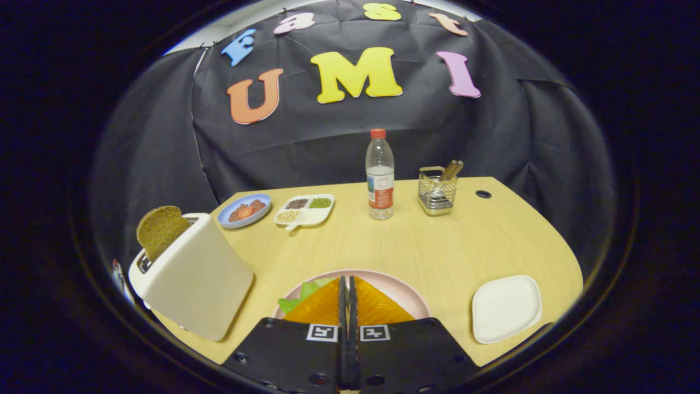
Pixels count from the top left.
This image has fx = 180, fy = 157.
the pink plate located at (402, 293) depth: 20.9 centimeters
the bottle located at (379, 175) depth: 37.1 centimeters
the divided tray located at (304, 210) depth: 48.1 centimeters
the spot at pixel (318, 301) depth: 9.9 centimeters
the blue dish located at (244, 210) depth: 50.1 centimeters
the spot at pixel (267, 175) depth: 77.9 centimeters
